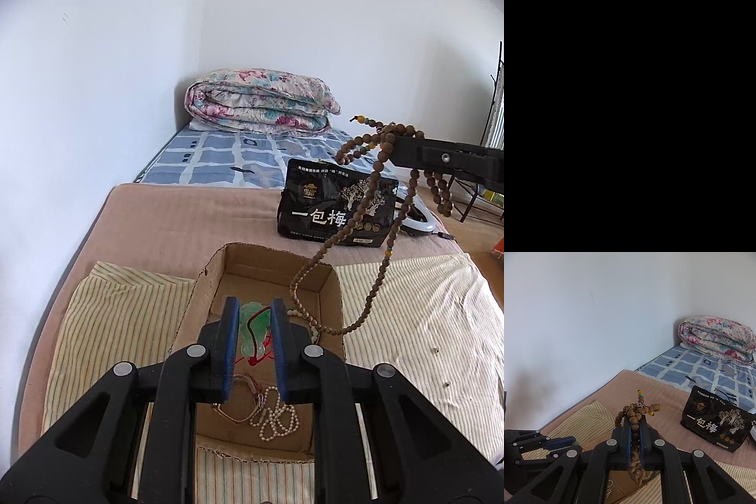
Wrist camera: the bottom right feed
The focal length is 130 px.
### How much more distant from the viewpoint is pixel 727,373 than pixel 593,486? Round it.
0.63 m.

### the depth at pixel 534,437? Round it.
0.15 m.

### For pixel 724,423 and pixel 655,335, which is farther from the camera?
Pixel 655,335.

### What depth does the camera see pixel 667,326 at? Round it.
0.92 m.

### Taking depth into account, what's the distance between pixel 534,437 and pixel 674,376? Round it.
0.67 m.

